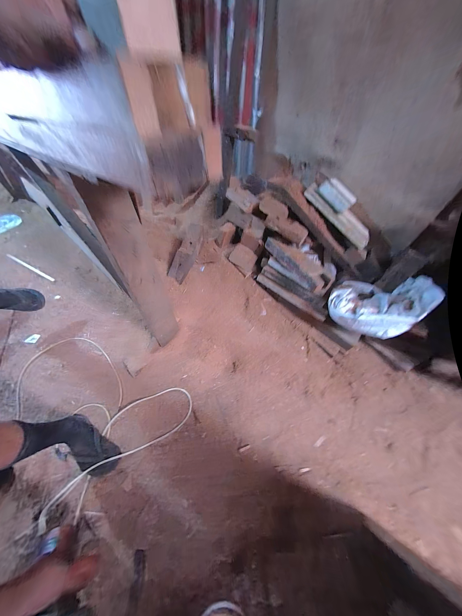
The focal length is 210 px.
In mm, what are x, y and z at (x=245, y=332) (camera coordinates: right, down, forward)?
(74, 120, 1019)

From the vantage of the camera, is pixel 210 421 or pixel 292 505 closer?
pixel 292 505

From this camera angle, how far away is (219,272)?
1.098 meters

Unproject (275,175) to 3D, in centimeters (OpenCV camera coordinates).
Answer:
(23.3, -69.9, 108.1)

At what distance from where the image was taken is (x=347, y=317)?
0.812 metres

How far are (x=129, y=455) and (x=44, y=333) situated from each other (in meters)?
0.798

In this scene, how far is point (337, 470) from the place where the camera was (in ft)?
2.440

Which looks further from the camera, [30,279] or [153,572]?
[30,279]

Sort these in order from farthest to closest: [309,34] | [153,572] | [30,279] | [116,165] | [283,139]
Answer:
[30,279] > [283,139] > [309,34] > [153,572] > [116,165]

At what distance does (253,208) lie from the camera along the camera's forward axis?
3.292ft

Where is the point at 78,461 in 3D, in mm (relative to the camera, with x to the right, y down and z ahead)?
(-551, 555, 745)

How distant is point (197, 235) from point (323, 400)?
3.287ft

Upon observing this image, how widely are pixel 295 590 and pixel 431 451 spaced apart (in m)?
0.645

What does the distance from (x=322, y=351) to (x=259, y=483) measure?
1.965 feet

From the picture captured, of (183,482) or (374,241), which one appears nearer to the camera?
(183,482)

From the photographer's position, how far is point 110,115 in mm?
199

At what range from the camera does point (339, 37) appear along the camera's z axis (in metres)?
0.655

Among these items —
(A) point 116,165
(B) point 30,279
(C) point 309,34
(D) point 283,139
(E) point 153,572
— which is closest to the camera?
(A) point 116,165

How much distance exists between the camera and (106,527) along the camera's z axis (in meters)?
0.650

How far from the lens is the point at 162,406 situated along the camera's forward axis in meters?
0.870

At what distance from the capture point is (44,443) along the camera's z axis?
65.3cm

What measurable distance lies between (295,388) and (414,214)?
2.777 ft

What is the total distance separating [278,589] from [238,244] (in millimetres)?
1239
